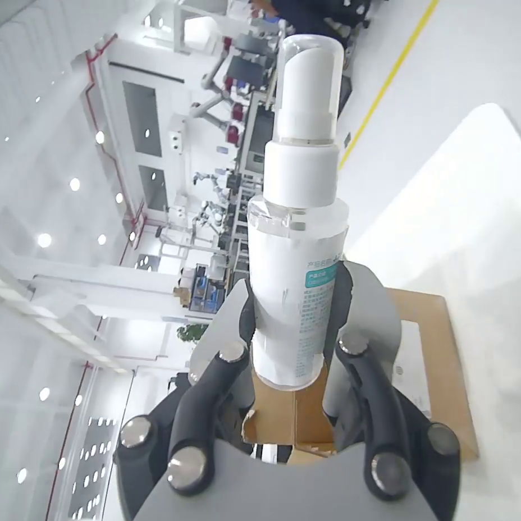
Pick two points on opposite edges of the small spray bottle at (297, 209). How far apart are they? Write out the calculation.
Real size ≈ 13.5 cm
Edge pixels: (287, 389), (308, 34)
Size in pixels = √((308 - 287)² + (389 - 34)²) = 356 px
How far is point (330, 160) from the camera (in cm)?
8.2
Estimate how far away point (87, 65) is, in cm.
426.9
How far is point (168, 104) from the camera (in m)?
5.446
